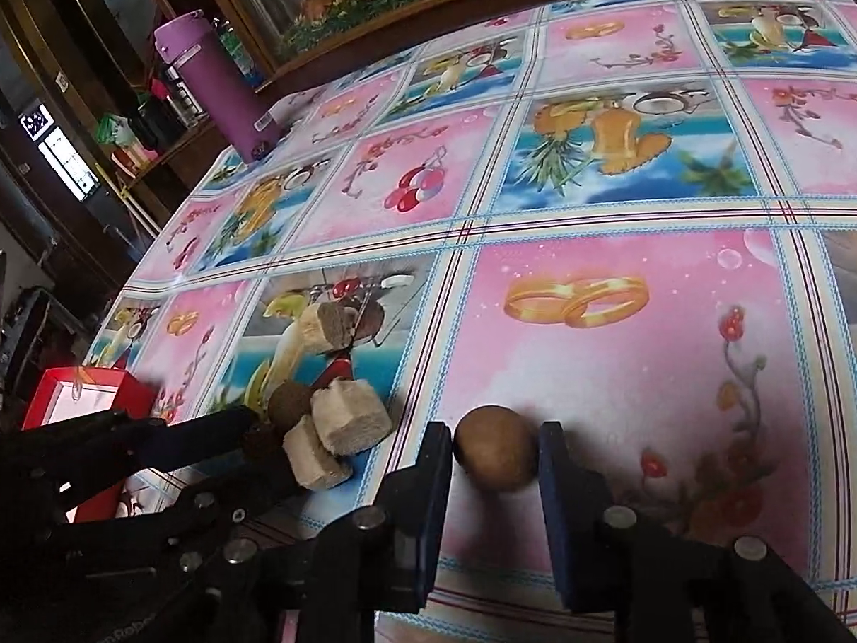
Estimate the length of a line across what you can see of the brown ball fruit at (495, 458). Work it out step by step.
Physical size: about 2.3 cm
Endpoints: (495, 405), (495, 491)
Size in pixels = 491 - 405 = 86 px
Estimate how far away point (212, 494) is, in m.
0.110
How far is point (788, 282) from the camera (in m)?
0.128
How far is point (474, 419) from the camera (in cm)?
11.6
